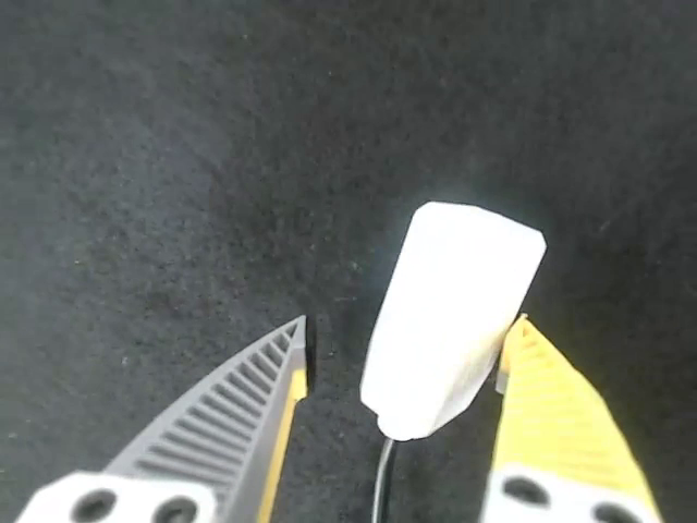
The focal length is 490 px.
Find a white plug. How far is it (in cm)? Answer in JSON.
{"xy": [452, 316], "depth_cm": 11.1}
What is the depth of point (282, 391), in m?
0.104
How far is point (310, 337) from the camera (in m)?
0.129
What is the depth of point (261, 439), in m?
0.090
